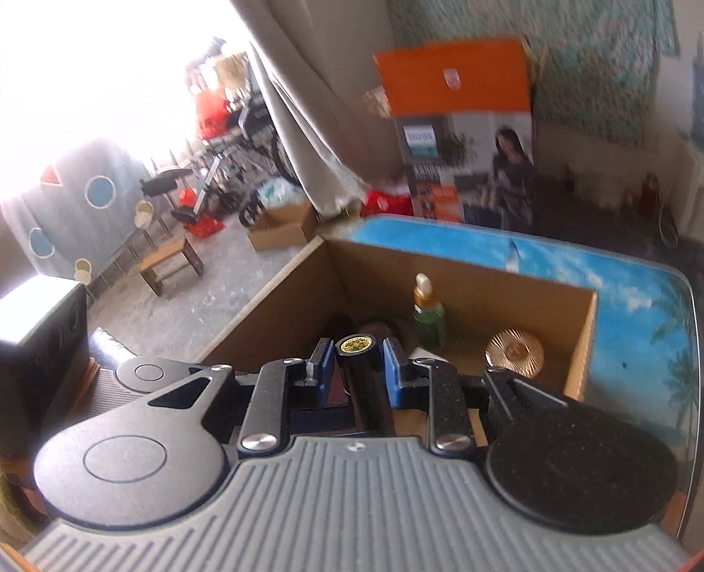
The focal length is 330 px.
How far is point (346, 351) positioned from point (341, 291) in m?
0.317

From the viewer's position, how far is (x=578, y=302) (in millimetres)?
244

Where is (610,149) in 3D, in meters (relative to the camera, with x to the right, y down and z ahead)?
(1.127, -0.539, 1.082)

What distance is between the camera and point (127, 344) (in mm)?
1339

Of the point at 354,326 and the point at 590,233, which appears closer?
the point at 354,326

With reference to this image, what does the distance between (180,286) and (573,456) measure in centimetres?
183.0

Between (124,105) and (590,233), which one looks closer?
(590,233)

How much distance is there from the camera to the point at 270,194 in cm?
174.0

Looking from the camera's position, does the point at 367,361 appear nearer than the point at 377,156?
Yes

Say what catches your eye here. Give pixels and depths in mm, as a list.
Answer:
- blue beach-print table [637, 308]: 314 mm

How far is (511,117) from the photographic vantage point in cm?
78.9

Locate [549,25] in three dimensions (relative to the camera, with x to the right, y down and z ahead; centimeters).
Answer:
(81.1, -103.2, 92.2)

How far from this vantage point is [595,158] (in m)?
1.161

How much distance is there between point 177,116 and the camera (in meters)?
1.945

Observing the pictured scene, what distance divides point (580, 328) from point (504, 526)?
29.3 centimetres

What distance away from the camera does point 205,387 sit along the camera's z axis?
7.6cm

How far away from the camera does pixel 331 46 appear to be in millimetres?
1137

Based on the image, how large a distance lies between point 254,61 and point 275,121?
304 mm
